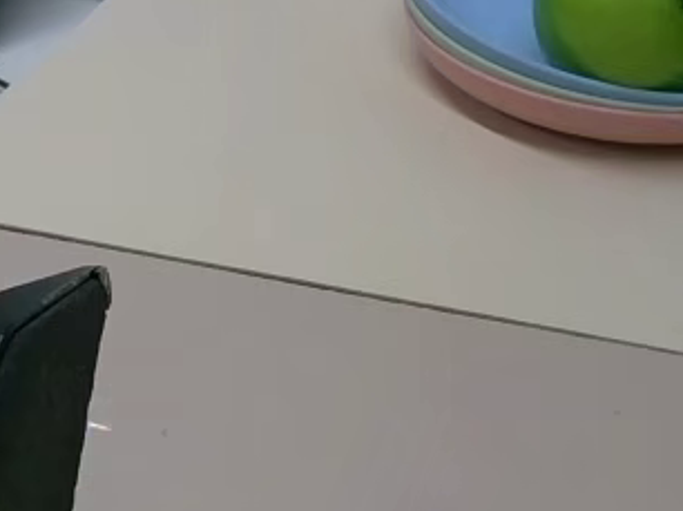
From the viewpoint of this photo, point x=315, y=181 is 31.7 cm away.
As the crow flies, point x=657, y=5 to point x=179, y=175 is 17.9 cm.
Seen from the camera, point x=309, y=300 lies at a depth of 26.9 cm.
Along the camera's viewing axis, point x=523, y=59 is 32.4 cm out.
Point x=657, y=5 has a depth from the camera of 30.9 cm.
The distance between the lens and point x=90, y=175 is 31.6 cm.
Measured from the camera, point x=610, y=427 is 23.4 cm away.
Point x=179, y=175 sits 31.7 cm from the camera.
